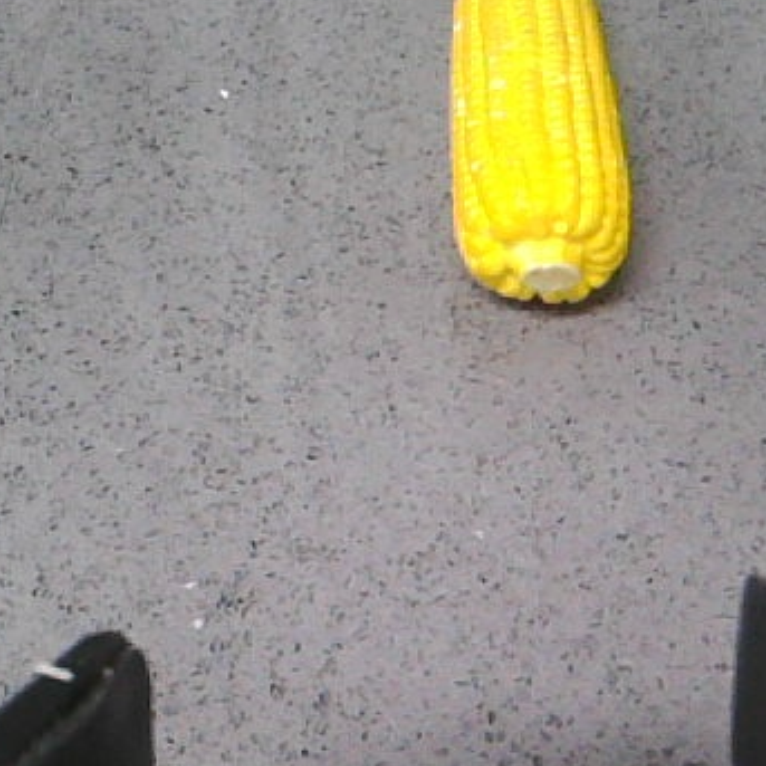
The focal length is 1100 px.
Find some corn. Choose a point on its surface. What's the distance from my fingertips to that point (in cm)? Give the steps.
Where the fingertips would meet: at (456, 704), depth ≈ 11.7 cm
Corn: at (541, 106), depth ≈ 31.8 cm
Ahead = object depth − fingertip depth = 31.8 − 11.7 = 20.1 cm
Right of the fingertips ≈ 3.0 cm
Down from the fingertips ≈ -11.8 cm
Straight-line distance = √(ahead² + right² + down²) = √(20.1² + 3.0² + (-11.8)²) = 23.5 cm
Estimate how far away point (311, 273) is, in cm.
34.1
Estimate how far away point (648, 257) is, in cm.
34.7
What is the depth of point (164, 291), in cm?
33.6
